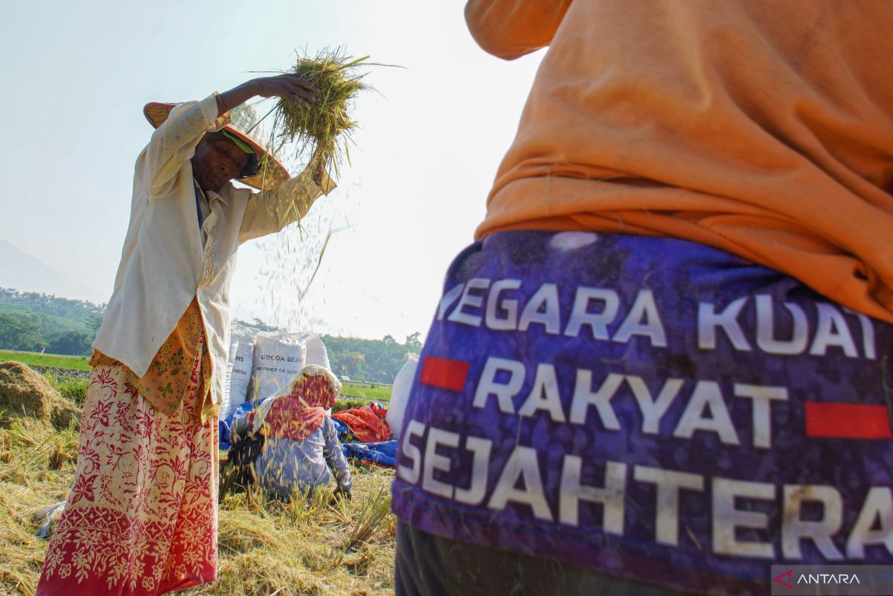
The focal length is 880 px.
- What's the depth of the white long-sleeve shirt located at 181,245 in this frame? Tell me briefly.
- Roughly 2.57 m from the viewpoint.
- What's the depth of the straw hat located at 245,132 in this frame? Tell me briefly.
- Roughly 2.78 m from the viewpoint.
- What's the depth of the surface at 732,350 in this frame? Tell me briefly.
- Roughly 1.15 m from the viewpoint.
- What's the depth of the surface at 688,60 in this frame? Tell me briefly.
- Roughly 1.23 m from the viewpoint.
